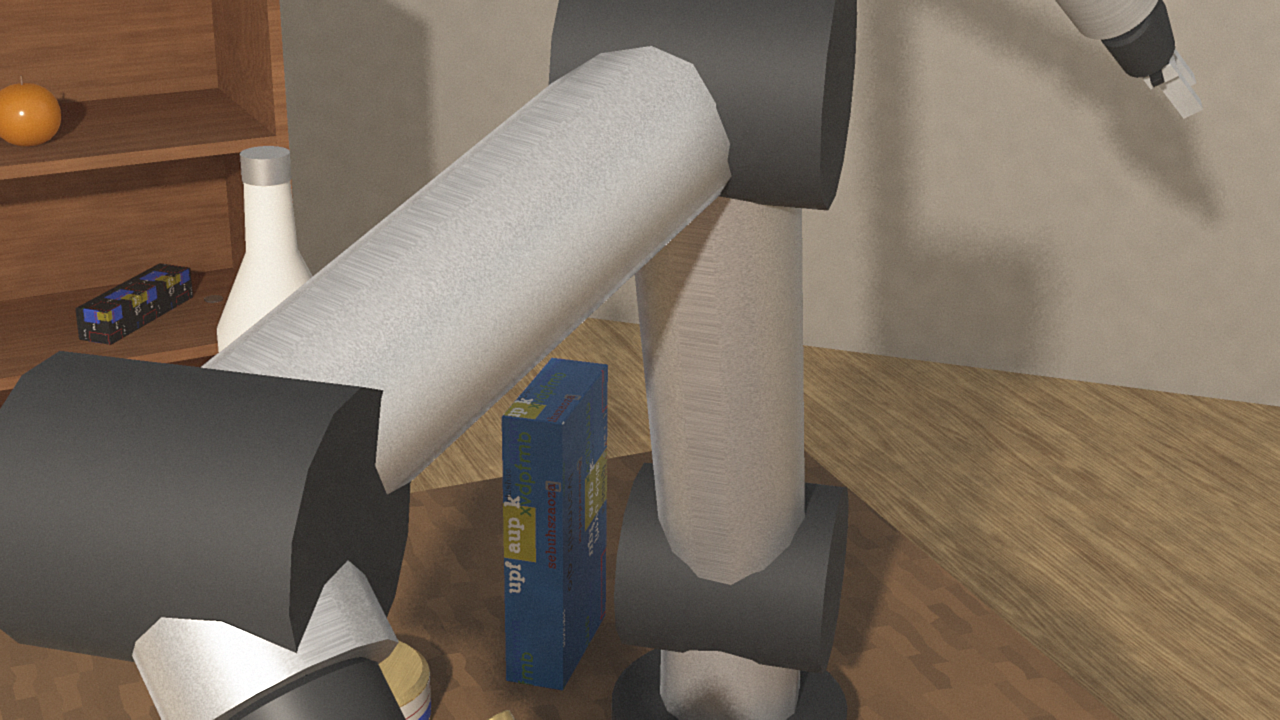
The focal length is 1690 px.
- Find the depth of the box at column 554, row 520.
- Approx. 1.00m
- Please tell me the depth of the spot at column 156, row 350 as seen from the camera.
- Approx. 2.01m
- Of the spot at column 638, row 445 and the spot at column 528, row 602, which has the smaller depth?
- The spot at column 528, row 602
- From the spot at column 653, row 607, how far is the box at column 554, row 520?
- Approx. 0.11m
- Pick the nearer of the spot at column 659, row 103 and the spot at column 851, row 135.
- The spot at column 659, row 103
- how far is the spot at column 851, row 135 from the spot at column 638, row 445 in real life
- Approx. 0.75m
